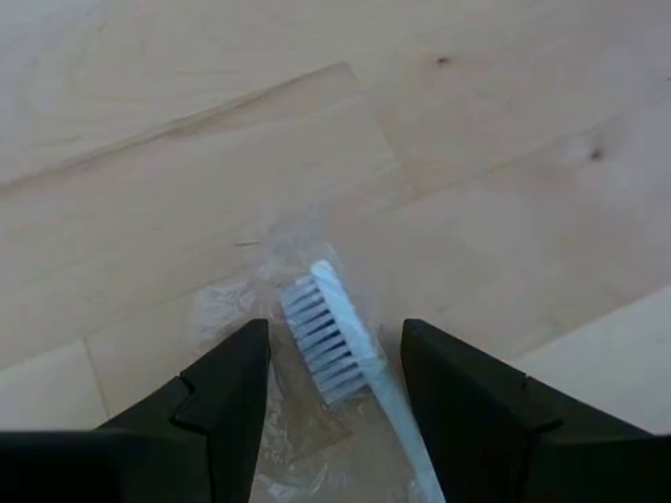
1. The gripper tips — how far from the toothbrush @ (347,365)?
0.3 in.
